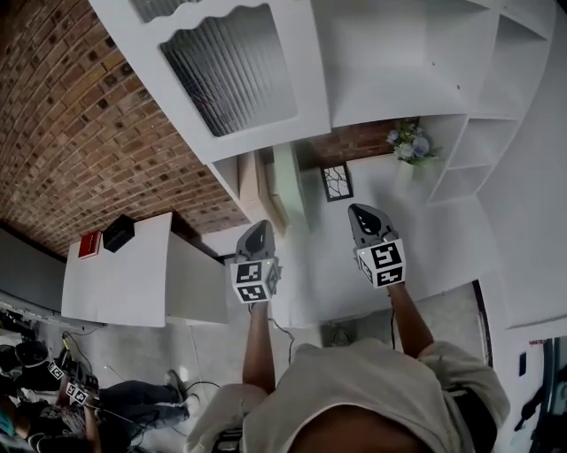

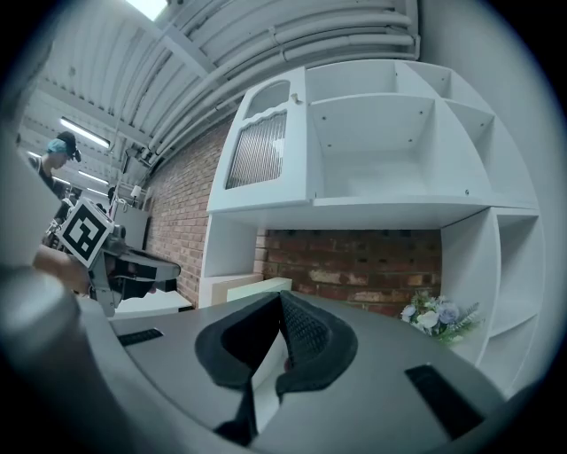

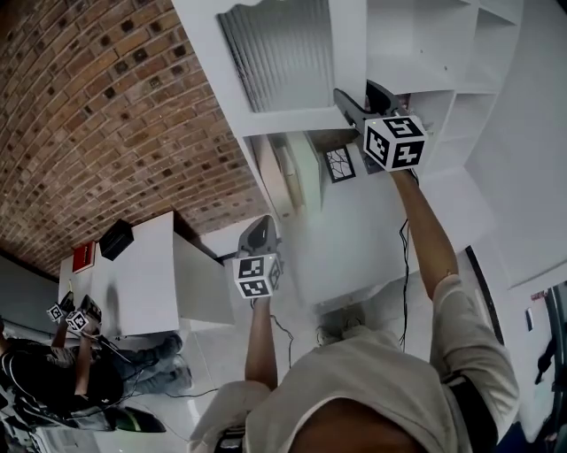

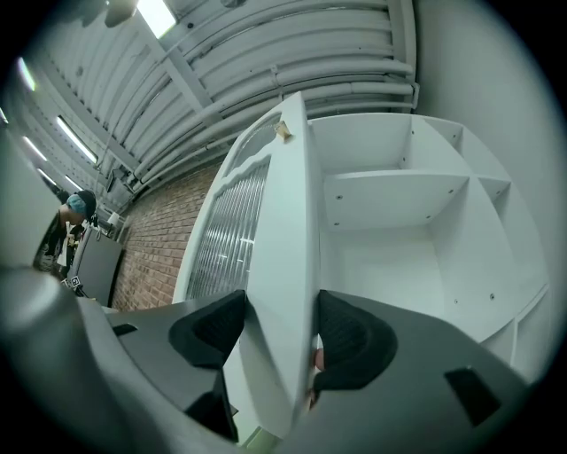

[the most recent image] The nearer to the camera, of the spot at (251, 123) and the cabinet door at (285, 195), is the cabinet door at (285, 195).
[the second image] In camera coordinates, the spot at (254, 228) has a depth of 22 in.
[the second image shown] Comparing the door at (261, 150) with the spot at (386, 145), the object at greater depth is the spot at (386, 145).
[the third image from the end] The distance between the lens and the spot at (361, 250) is 18 in.
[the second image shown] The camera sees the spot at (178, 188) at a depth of 49 in.
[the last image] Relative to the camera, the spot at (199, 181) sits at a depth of 43 in.
